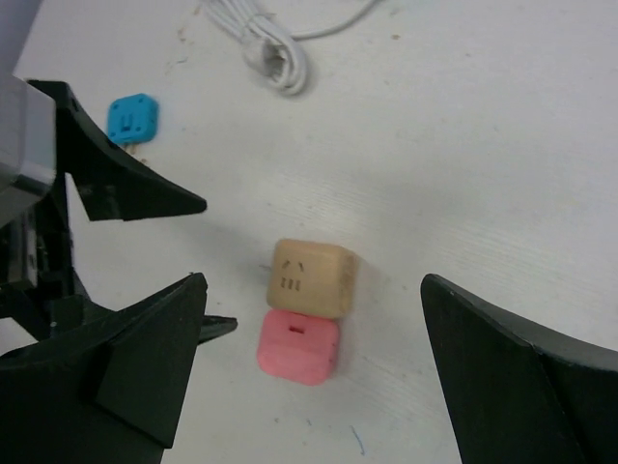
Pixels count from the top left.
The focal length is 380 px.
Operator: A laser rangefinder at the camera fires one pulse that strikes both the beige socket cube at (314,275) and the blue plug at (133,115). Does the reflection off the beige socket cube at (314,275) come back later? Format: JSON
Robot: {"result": "no"}
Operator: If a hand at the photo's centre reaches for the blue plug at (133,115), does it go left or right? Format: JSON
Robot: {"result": "left"}
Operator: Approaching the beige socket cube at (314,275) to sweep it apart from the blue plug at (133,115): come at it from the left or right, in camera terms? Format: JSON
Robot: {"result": "left"}
